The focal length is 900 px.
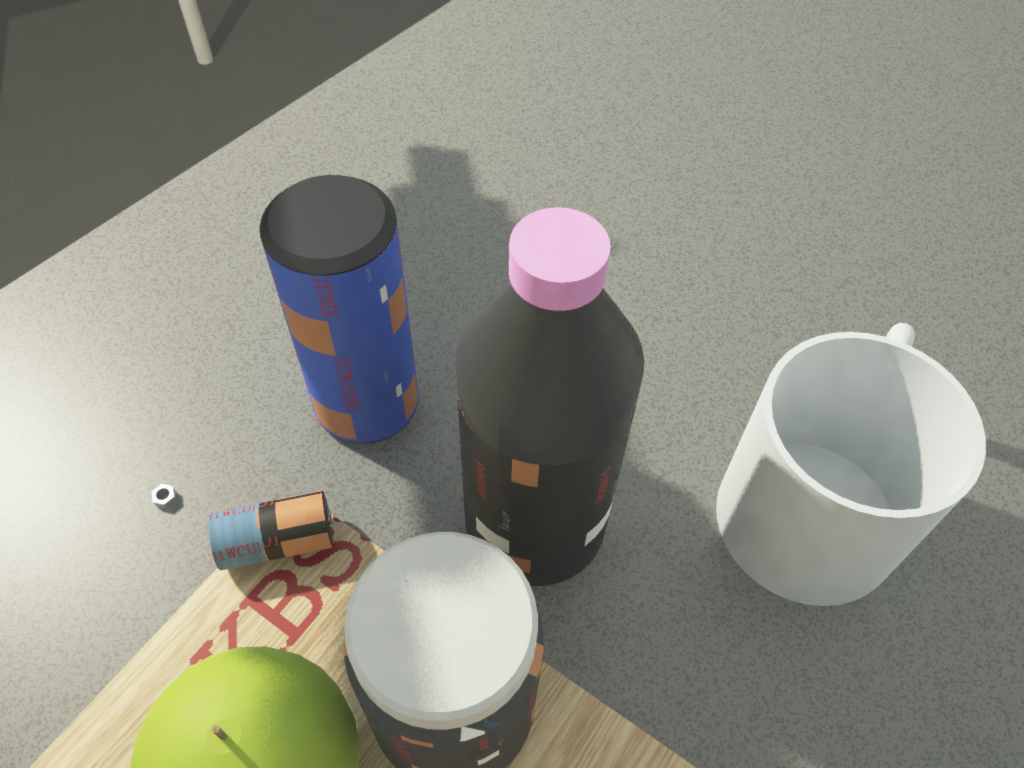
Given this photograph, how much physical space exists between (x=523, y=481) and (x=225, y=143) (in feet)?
4.545

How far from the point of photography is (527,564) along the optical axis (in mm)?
385

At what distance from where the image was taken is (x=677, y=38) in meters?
0.633

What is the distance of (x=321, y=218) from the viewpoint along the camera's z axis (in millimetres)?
346

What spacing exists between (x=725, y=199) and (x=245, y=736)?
401 millimetres

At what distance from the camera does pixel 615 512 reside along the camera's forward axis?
1.398 ft

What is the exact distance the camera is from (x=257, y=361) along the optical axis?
1.547 feet

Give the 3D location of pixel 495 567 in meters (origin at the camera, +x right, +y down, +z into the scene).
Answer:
(-0.005, 0.061, 0.297)

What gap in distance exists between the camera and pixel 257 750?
29.4 cm

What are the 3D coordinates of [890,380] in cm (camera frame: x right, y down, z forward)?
(16.3, -0.2, 38.6)

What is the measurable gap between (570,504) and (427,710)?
0.099 metres

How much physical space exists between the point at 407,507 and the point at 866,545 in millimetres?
203

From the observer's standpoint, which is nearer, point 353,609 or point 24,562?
point 353,609

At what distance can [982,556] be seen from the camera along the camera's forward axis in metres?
0.417

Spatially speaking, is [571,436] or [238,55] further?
[238,55]

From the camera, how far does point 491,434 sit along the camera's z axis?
30.8 cm

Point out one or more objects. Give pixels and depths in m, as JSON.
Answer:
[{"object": "battery", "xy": [270, 530], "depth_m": 0.389}, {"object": "bottle", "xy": [547, 399], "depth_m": 0.289}]

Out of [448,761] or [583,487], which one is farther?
[583,487]
